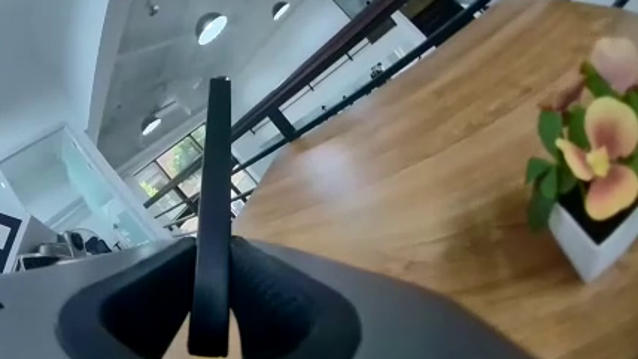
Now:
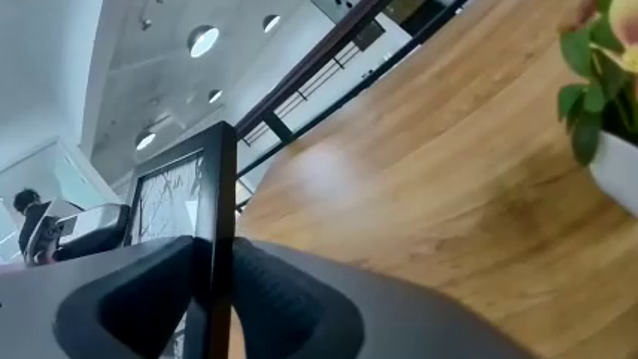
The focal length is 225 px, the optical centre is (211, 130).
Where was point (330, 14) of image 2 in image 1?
[341, 3]
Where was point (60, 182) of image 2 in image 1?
[67, 167]
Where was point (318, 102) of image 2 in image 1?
[325, 93]
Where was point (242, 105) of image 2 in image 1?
[248, 93]
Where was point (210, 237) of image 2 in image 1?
moved
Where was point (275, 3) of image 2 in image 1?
out of view
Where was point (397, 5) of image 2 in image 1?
[411, 2]
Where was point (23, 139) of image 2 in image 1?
[30, 124]
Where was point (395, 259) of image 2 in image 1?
[377, 270]
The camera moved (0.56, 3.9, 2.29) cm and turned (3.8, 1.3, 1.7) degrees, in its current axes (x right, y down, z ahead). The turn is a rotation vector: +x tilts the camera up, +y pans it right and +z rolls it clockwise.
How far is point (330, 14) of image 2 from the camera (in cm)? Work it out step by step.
In image 1: (341, 3)
Lens distortion: too large to triangulate
Estimated depth ≈ 506.3 cm
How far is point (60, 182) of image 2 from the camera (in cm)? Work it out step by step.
In image 1: (67, 167)
Lens distortion: too large to triangulate
Estimated depth ≈ 270.2 cm
